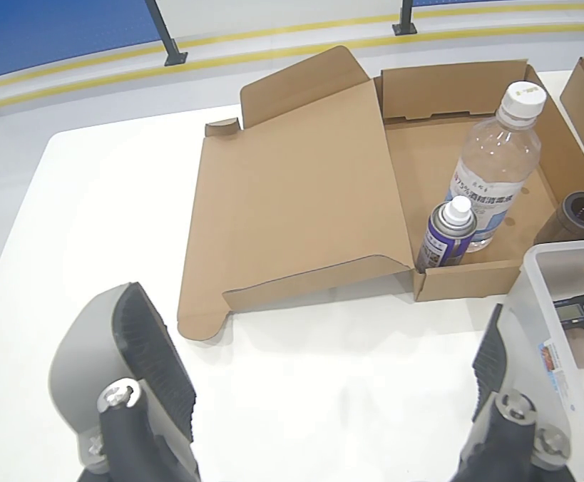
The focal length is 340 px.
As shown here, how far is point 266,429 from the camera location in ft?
1.04

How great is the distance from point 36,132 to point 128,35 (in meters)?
0.84

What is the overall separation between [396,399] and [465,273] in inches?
5.57

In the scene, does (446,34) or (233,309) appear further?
(446,34)

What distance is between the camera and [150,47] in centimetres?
244.6

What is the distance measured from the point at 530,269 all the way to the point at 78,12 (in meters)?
2.85

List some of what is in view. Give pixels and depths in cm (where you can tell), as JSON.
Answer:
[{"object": "small spray can", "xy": [446, 232], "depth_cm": 30.3}, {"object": "water bottle", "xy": [499, 167]}, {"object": "caliper", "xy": [582, 313], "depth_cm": 31.3}]

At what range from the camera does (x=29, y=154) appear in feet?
6.91

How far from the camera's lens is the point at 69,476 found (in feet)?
1.06

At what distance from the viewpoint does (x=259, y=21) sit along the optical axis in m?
2.32

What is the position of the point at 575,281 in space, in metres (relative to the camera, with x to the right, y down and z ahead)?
(0.294, 0.039, 0.322)

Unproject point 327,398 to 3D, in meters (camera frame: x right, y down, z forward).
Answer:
(0.035, 0.158, 0.325)

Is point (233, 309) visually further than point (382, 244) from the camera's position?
Yes

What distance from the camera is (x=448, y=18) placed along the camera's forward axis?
222.1 cm

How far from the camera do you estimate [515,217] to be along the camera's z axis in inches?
15.98

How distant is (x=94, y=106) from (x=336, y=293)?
245.4 centimetres

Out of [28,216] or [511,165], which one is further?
[28,216]

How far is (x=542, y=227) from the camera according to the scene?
0.39 metres
